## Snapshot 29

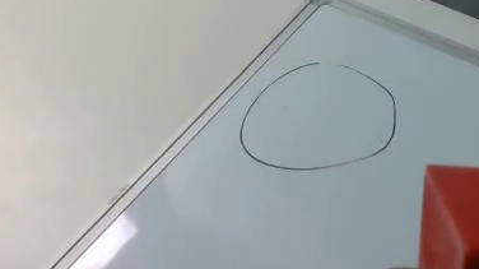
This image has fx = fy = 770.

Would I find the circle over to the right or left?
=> right
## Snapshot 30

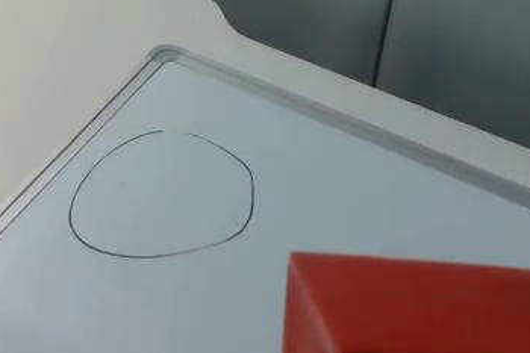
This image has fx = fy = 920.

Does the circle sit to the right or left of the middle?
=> left
